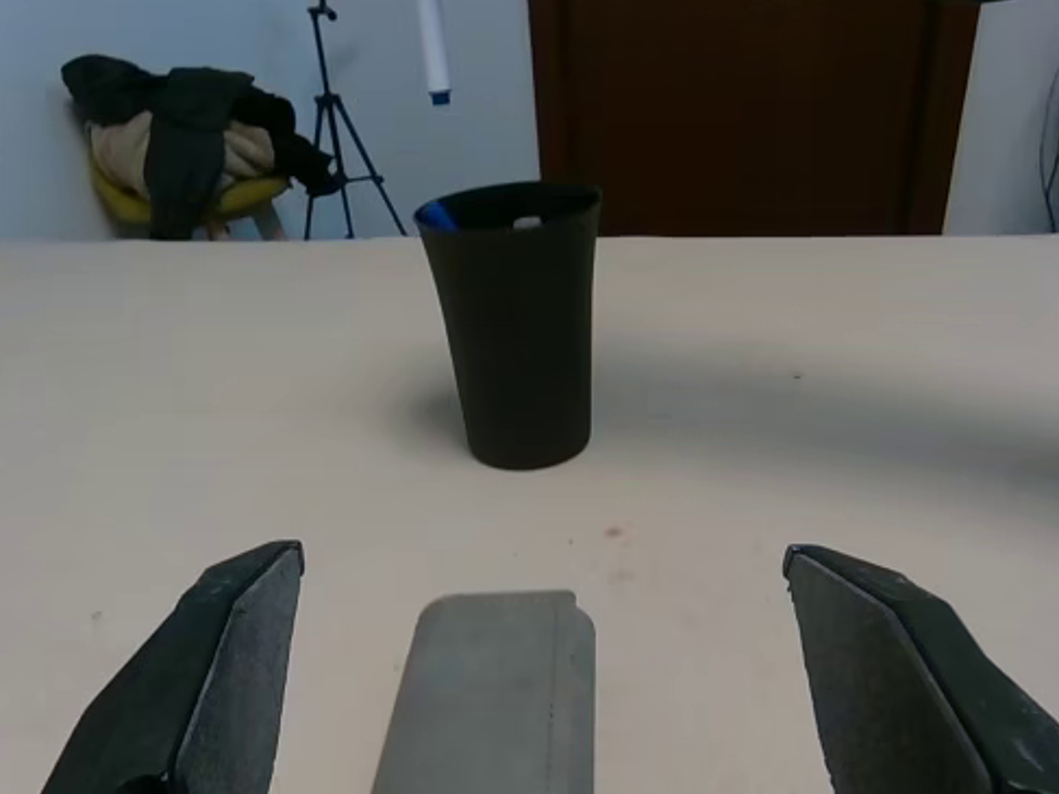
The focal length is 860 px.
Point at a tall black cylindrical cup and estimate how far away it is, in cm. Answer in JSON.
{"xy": [509, 251], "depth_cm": 33.0}
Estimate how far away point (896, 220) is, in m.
1.933
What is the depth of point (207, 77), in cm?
153.8
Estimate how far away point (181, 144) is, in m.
1.486
